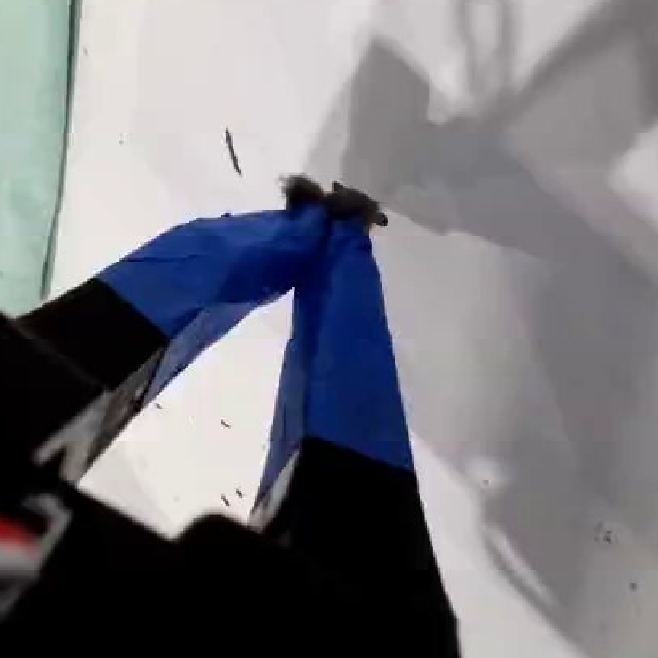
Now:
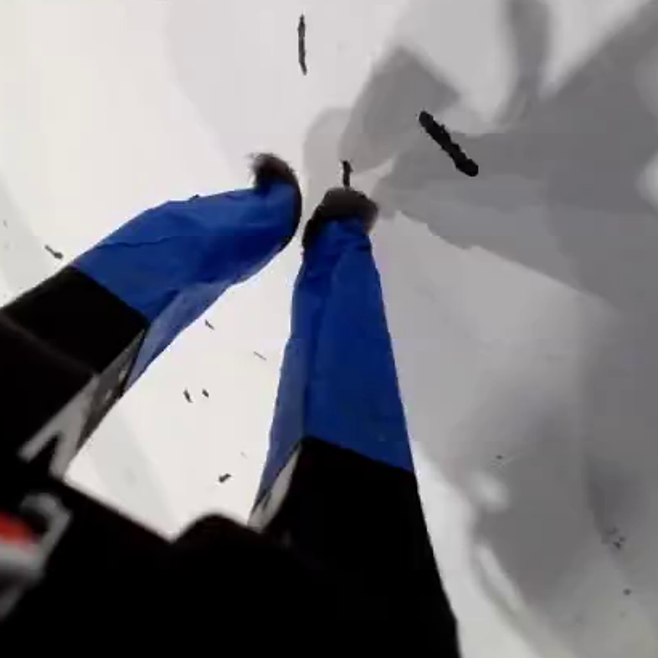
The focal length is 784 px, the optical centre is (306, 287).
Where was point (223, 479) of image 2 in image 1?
hidden
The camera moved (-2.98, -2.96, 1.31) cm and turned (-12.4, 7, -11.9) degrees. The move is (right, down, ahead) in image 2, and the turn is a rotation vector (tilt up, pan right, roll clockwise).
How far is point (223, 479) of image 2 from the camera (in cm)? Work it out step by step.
Match in image 1: hidden, so can't triangulate
Estimated depth ≈ 23.9 cm
